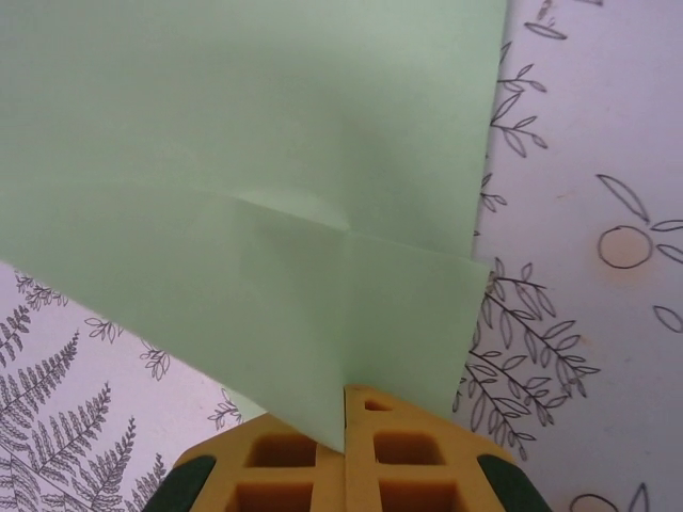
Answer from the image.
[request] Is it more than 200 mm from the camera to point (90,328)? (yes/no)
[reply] No
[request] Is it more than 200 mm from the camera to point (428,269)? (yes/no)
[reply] No
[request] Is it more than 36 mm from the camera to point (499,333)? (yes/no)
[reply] Yes
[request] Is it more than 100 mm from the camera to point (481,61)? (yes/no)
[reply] No
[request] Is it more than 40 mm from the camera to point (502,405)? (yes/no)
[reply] Yes
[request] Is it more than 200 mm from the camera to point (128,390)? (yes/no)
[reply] No
